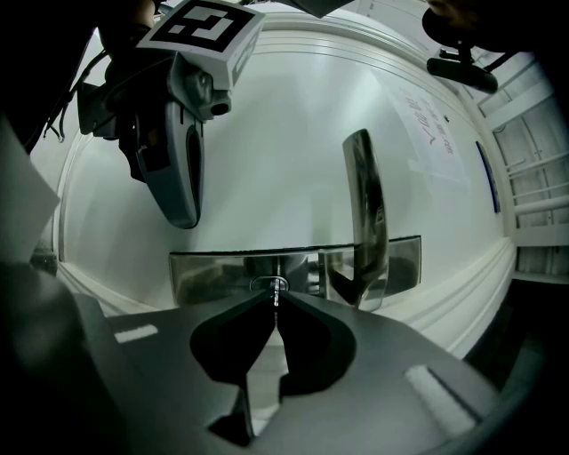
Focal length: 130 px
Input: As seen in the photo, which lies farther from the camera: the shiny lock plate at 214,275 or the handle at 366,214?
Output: the shiny lock plate
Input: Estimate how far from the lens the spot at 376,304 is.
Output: roughly 2.9 inches
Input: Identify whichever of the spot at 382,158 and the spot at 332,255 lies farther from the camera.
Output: the spot at 382,158
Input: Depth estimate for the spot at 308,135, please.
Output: roughly 6.1 inches
